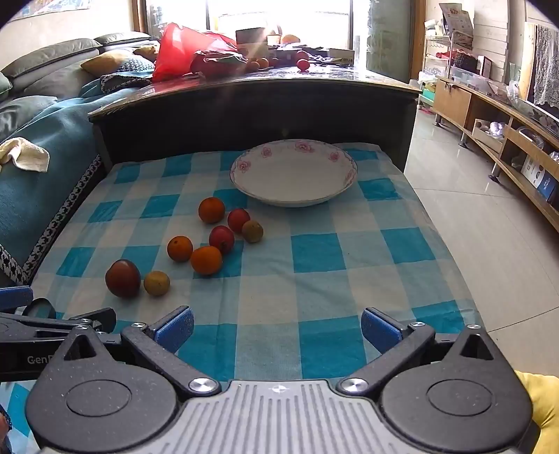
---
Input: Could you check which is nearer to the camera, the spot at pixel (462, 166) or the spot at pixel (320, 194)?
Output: spot at pixel (320, 194)
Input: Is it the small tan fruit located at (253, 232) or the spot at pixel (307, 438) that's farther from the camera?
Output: small tan fruit located at (253, 232)
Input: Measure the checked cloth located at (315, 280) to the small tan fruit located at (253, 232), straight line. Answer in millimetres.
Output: 89
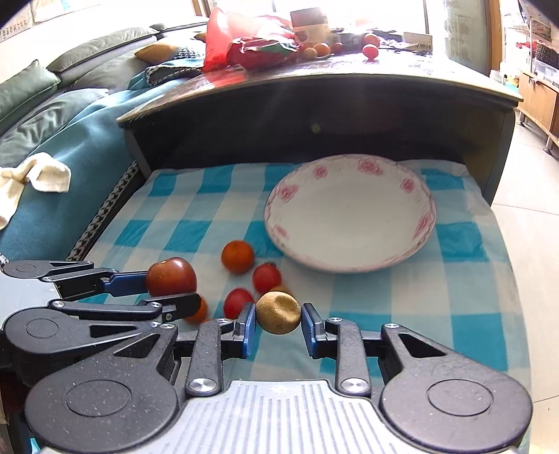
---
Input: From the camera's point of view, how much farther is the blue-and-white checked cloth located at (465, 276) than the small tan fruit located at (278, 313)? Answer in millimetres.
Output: 73
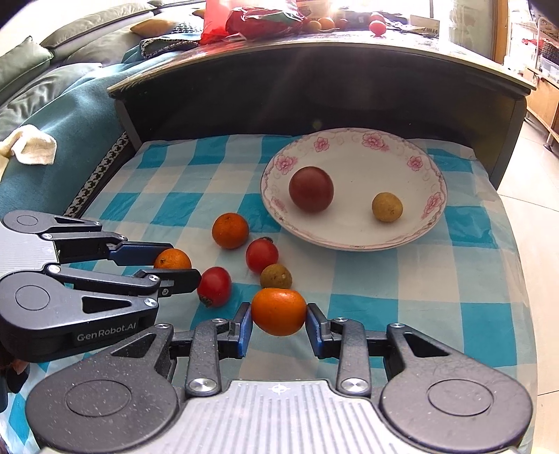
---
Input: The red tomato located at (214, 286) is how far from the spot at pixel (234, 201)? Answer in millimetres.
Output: 125
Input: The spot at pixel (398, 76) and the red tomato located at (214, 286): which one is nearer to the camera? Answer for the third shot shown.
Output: red tomato located at (214, 286)
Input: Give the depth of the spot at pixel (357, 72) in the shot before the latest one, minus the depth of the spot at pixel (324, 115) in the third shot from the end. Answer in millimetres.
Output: -167
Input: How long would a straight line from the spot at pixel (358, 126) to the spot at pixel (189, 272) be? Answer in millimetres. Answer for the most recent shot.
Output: 273
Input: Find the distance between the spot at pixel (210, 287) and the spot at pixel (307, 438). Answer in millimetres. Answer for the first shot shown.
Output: 235
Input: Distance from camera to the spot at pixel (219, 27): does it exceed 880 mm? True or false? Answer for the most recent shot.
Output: False
